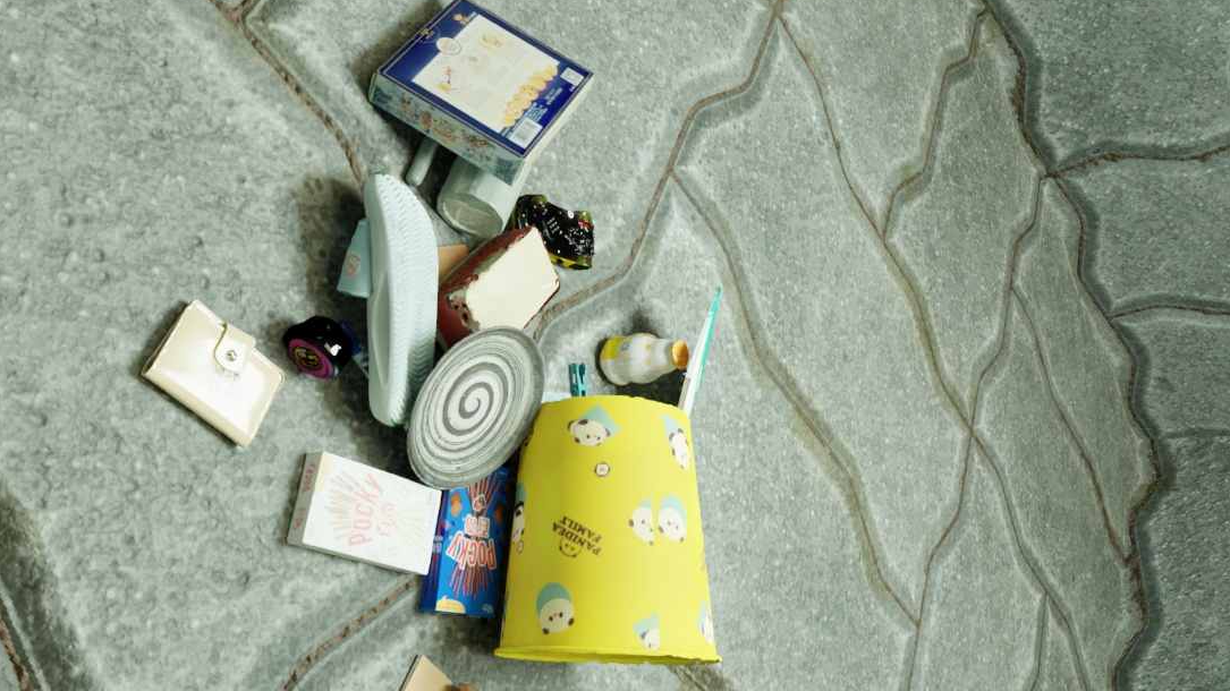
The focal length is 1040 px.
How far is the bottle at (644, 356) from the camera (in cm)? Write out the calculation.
Edge pixels: (599, 361), (689, 354)
Actual size ≈ 11.1 cm
Size in pixels = √((689 - 599)² + (361 - 354)²) = 90 px
Distance from the camera = focal length · actual size / size in pixels = 1040 · 11.1 / 90 = 128.3 cm
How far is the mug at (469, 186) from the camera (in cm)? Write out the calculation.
Edge pixels: (407, 170), (511, 210)
Actual size ≈ 12.2 cm
Size in pixels = √((511 - 407)² + (210 - 170)²) = 111 px
Distance from the camera = focal length · actual size / size in pixels = 1040 · 12.2 / 111 = 114.3 cm
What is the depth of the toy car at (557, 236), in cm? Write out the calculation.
Edge pixels: (509, 219), (594, 252)
Actual size ≈ 10.8 cm
Size in pixels = √((594 - 509)² + (252 - 219)²) = 91 px
Distance from the camera = focal length · actual size / size in pixels = 1040 · 10.8 / 91 = 123.4 cm
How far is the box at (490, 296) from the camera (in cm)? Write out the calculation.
Edge pixels: (436, 325), (558, 275)
Actual size ≈ 14.1 cm
Size in pixels = √((558 - 436)² + (325 - 275)²) = 132 px
Distance from the camera = focal length · actual size / size in pixels = 1040 · 14.1 / 132 = 111.1 cm
